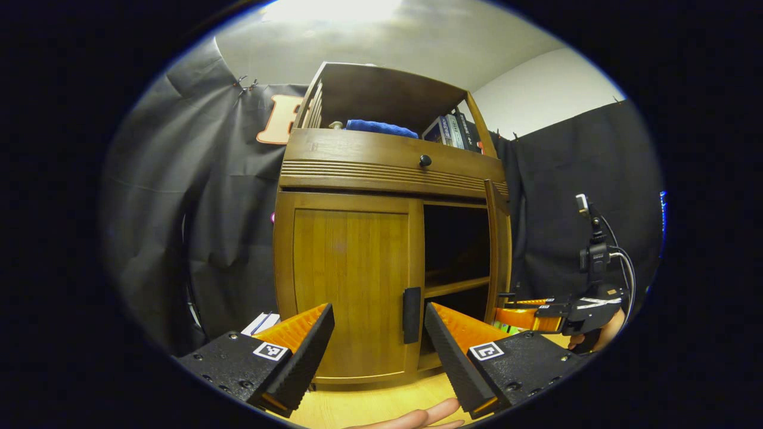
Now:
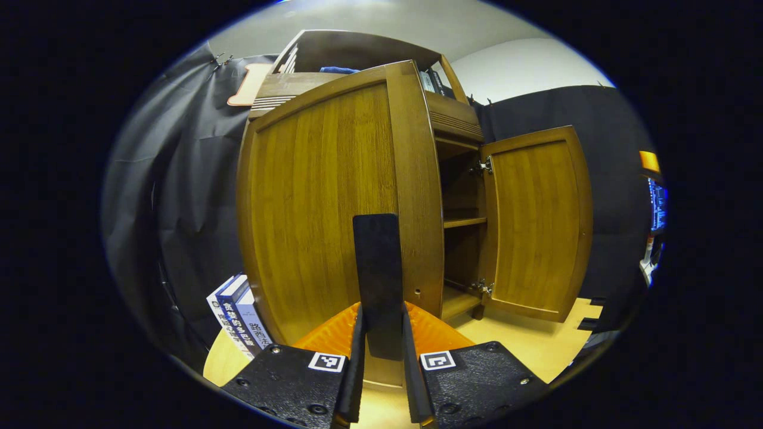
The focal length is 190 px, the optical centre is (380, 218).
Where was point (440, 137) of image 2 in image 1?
[467, 202]
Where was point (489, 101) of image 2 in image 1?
[515, 136]
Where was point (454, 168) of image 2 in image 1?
[479, 224]
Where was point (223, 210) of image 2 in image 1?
[254, 248]
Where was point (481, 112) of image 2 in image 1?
[508, 149]
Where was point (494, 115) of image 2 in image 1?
[520, 152]
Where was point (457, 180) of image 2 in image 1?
[481, 237]
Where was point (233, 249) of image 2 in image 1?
[263, 285]
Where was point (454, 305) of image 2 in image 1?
hidden
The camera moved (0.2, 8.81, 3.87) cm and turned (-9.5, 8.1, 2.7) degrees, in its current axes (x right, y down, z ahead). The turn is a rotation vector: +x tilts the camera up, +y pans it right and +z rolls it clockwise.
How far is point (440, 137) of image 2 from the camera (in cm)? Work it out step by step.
In image 1: (467, 202)
Lens distortion: too large to triangulate
Depth ≈ 37.6 cm
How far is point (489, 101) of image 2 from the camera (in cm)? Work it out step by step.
In image 1: (515, 136)
Lens distortion: too large to triangulate
Depth ≈ 104.4 cm
